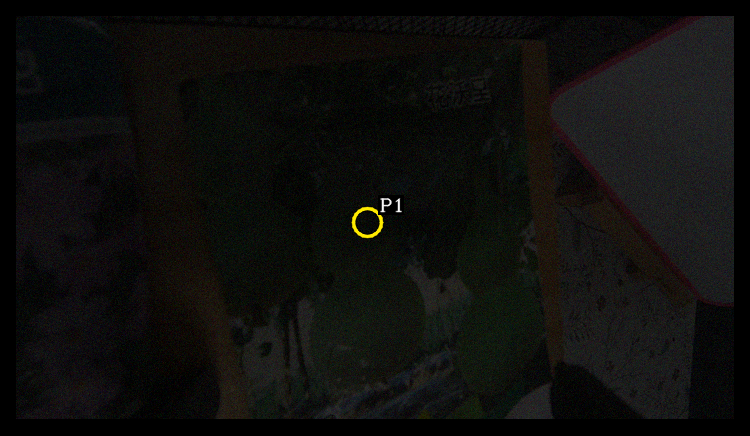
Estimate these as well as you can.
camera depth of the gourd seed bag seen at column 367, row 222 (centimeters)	12
